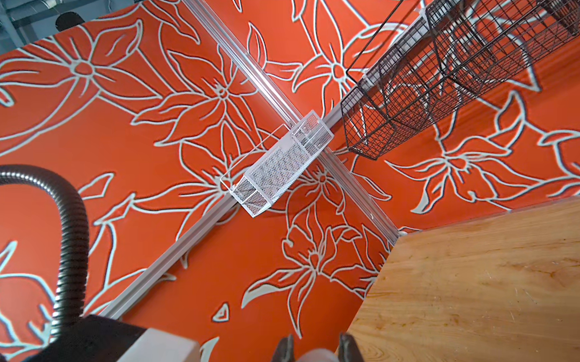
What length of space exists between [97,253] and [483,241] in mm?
779

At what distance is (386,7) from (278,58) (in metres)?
0.33

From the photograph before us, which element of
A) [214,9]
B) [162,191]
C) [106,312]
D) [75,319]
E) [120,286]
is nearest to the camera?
[75,319]

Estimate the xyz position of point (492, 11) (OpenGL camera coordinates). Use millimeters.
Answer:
(306, 240, -403)

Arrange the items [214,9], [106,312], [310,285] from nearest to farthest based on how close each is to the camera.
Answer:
[106,312], [310,285], [214,9]

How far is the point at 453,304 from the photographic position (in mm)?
481

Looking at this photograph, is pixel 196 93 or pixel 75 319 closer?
pixel 75 319

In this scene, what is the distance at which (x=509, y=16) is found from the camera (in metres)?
0.40

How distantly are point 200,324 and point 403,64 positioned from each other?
652mm

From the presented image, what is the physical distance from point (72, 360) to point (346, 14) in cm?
62.3

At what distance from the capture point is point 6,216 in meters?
0.56

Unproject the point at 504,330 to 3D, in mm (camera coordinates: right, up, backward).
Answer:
(313, -204, -374)

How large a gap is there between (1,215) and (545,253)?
37.03 inches

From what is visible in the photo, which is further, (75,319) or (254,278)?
(254,278)

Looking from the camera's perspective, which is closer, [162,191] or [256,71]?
[162,191]

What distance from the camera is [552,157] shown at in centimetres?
46.0

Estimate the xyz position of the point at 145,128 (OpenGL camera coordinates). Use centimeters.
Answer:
(-33.4, 11.4, -70.1)

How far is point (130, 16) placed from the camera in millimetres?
768

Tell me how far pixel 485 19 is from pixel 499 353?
464 mm

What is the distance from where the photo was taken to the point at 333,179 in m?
0.86

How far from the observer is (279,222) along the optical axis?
29.69 inches

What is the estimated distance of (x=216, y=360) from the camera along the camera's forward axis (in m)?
0.61

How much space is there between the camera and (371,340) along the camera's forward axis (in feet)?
1.91
